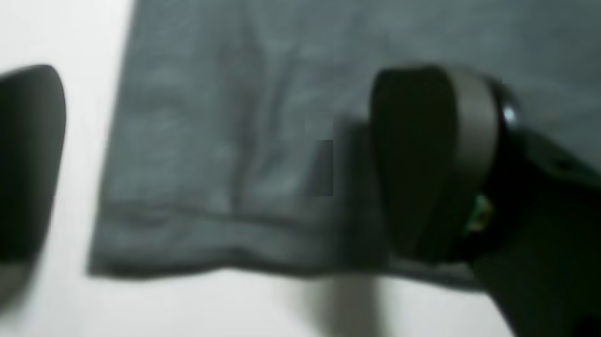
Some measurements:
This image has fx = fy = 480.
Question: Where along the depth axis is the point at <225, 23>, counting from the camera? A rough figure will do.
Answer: It's 11 cm away.

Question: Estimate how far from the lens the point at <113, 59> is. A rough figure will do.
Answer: I'd say 11 cm.

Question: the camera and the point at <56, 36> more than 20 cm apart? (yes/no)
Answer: No.

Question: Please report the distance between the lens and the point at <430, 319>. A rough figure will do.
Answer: Depth: 13 cm.

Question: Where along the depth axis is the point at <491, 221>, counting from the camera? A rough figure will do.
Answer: About 8 cm.

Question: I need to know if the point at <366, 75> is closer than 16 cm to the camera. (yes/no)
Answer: Yes.

